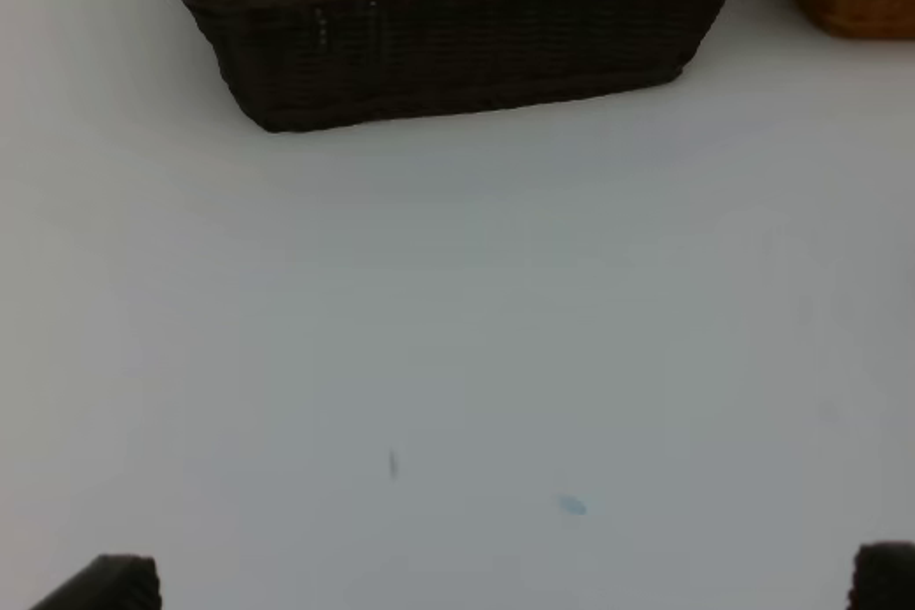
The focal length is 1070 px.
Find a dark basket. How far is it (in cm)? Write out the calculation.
Pixel: (465, 46)
Edges: (192, 14), (717, 14)
Span in the image = 717 - 192 = 525 px
True span ~ 19.9 cm
Distance = focal length * true span / span in the image = 1070 * 19.9 / 525 = 40.6 cm
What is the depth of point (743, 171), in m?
0.434
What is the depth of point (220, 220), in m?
0.399
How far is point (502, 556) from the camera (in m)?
0.316
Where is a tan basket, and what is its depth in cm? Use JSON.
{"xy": [905, 0], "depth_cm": 45.8}
